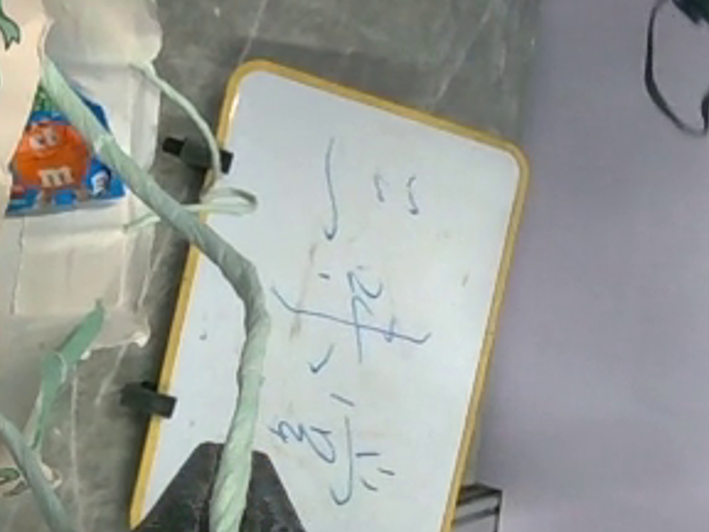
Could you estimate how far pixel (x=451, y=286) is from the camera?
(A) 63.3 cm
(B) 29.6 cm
(A) 63.3 cm
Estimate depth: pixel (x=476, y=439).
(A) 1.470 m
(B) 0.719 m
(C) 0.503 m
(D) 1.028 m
(D) 1.028 m
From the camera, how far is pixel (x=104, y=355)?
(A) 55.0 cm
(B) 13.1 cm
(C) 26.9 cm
(A) 55.0 cm
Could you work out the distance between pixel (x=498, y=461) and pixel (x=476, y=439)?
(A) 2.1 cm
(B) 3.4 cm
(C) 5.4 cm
(B) 3.4 cm
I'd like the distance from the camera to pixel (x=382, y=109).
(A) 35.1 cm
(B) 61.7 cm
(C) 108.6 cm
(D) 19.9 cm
(B) 61.7 cm
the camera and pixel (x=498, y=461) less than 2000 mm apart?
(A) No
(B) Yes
(B) Yes
